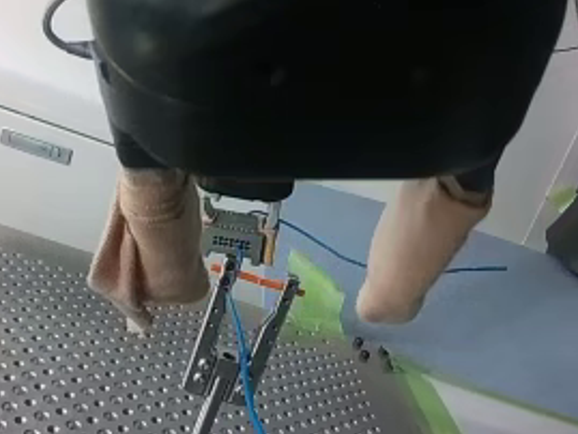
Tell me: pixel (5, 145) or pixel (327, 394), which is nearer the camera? It looks like pixel (327, 394) is nearer.
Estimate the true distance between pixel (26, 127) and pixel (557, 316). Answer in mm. ~901 millimeters
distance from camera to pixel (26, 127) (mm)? I'd estimate 1079 millimeters.
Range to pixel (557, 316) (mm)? The depth is 1017 millimeters.
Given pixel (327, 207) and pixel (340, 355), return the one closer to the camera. Pixel (340, 355).
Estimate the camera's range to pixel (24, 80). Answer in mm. Roughly 1127 millimeters.
